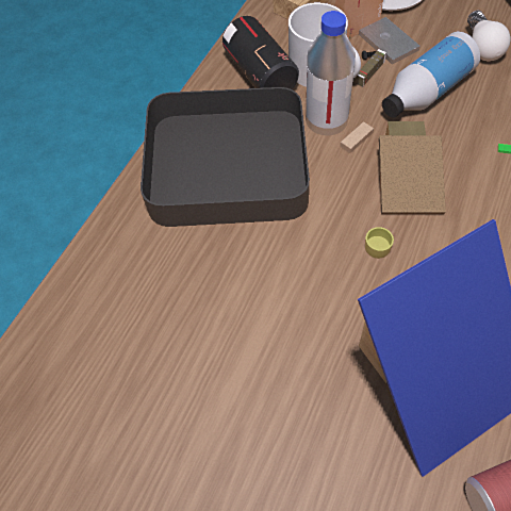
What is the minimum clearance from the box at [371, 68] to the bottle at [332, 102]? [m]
around 0.054 m
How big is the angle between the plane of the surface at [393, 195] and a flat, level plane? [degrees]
around 18 deg
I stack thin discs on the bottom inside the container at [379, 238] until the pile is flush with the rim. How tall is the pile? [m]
around 0.017 m
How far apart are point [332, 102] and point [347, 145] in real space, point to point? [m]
around 0.064 m
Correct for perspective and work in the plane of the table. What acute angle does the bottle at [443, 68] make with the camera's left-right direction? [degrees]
around 42 deg
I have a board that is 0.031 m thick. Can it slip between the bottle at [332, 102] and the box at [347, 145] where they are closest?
no
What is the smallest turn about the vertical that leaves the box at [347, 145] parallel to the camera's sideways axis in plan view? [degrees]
around 46 deg
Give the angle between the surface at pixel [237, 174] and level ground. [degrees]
around 0 deg
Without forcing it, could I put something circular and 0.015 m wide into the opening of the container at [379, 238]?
yes
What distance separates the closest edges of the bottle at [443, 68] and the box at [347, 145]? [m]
around 0.028 m
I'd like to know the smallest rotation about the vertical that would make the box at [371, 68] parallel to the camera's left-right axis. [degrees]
around 54 deg
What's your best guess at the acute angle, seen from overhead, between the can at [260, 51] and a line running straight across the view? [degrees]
around 61 deg
